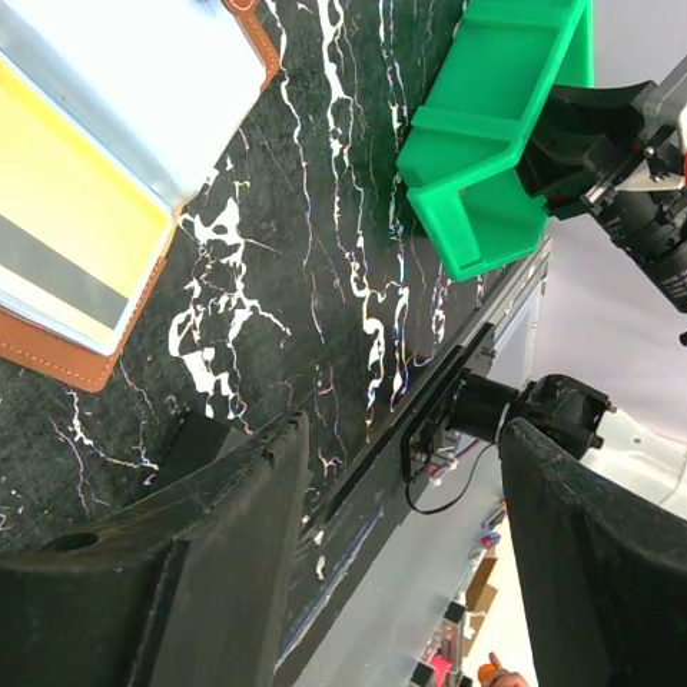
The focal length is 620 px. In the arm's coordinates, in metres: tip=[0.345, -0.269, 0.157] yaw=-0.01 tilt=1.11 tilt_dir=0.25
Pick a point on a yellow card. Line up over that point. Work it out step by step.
Yellow card: at (0, 215)
Where the gripper would land: (49, 293)
Gap right in the image ≈ -0.004 m
Gap up in the image ≈ 0.028 m
Image right, in the arm's axes = (cos(yaw), sin(yaw)) = (cos(-0.01), sin(-0.01)) = (1.000, -0.010)
Image up, in the arm's axes = (-sin(yaw), cos(yaw)) = (0.010, 1.000)
Move = gap right * image right + gap up * image up = -0.004 * (1.000, -0.010) + 0.028 * (0.010, 1.000) = (-0.004, 0.028) m
New position = tip + move = (0.345, -0.269) + (-0.004, 0.028) = (0.341, -0.241) m
Distance to move = sqrt((-0.004)^2 + 0.028^2) = 0.028 m
Lined up already (within 0.02 m)? 0.028 >= 0.02, so no
